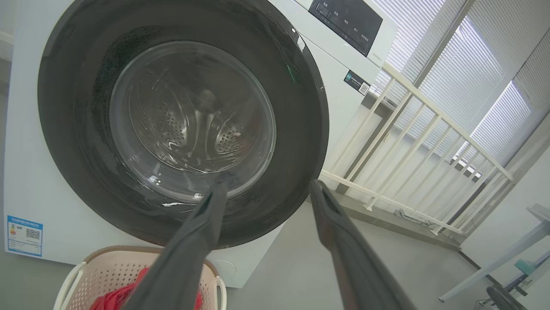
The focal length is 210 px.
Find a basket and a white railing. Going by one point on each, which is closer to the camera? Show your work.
Basket: pixel (108, 270), depth ≈ 46.1 cm
White railing: pixel (407, 188), depth ≈ 198.8 cm
Comparison: 46.1 < 198.8
Closer to the camera: basket
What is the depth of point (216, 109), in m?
0.432
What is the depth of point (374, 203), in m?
1.934
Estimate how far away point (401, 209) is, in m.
2.081
